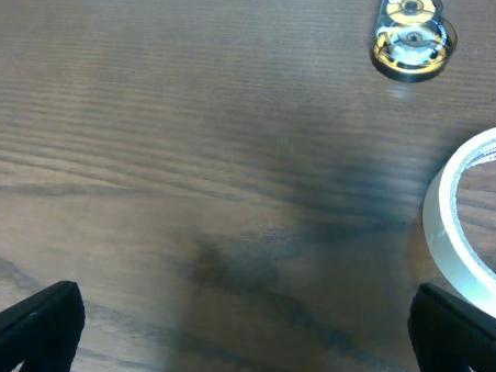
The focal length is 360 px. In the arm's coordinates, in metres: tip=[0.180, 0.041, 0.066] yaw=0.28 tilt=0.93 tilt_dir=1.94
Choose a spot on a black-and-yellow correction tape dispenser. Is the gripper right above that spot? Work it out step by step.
Black-and-yellow correction tape dispenser: at (417, 37)
Going straight down, the gripper lands at: (262, 325)
Gap right in the picture ≈ 0.097 m
Gap up in the picture ≈ 0.157 m
Picture right, in the arm's axes = (cos(yaw), sin(yaw)) = (cos(0.28), sin(0.28)) = (0.961, 0.276)
Picture up, in the arm's axes = (-sin(yaw), cos(yaw)) = (-0.276, 0.961)
Move = gap right · picture right + gap up · picture up = 0.097 · (0.961, 0.276) + 0.157 · (-0.276, 0.961) = (0.050, 0.178) m
Target = tip + move = (0.180, 0.041) + (0.050, 0.178) = (0.230, 0.219) m
Length of the move = √(0.050² + 0.178²) = 0.185 m
Lined up (within 0.02 m)? 0.185 ≥ 0.02, so no
